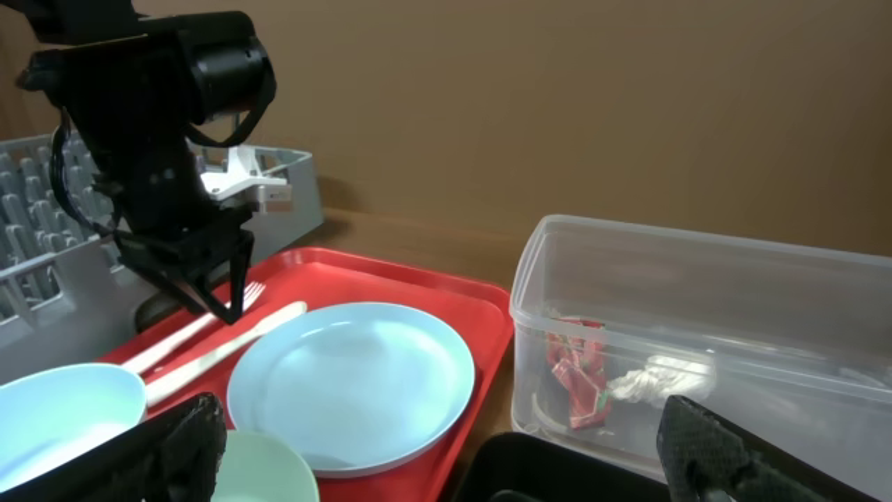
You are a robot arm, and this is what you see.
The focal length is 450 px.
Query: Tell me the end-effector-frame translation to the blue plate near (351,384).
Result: left: 2.9 in, then down: 6.9 in, then forward: 8.2 in
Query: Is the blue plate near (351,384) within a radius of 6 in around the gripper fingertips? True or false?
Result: false
